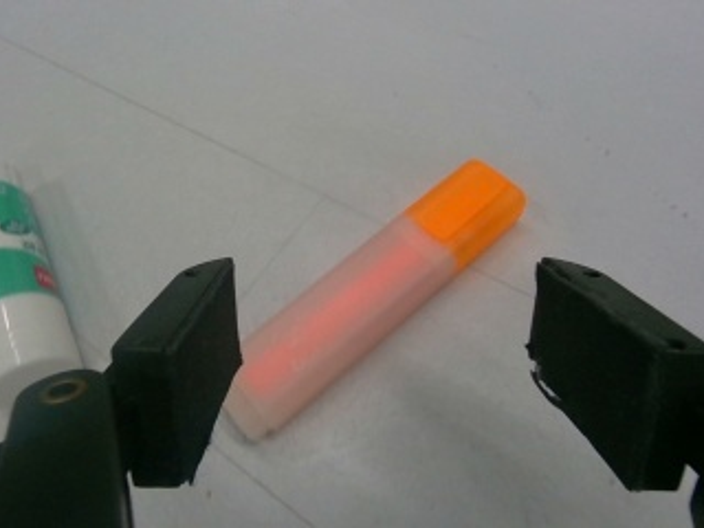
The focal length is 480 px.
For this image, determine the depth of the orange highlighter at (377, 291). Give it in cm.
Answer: About 14.5 centimeters.
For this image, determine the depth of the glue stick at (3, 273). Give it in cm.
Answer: About 15.0 centimeters.
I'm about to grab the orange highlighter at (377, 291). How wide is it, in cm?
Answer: About 2.7 centimeters.
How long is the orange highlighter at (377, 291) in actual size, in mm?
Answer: About 113 millimeters.
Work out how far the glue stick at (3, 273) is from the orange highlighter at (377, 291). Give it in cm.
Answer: About 11.8 centimeters.
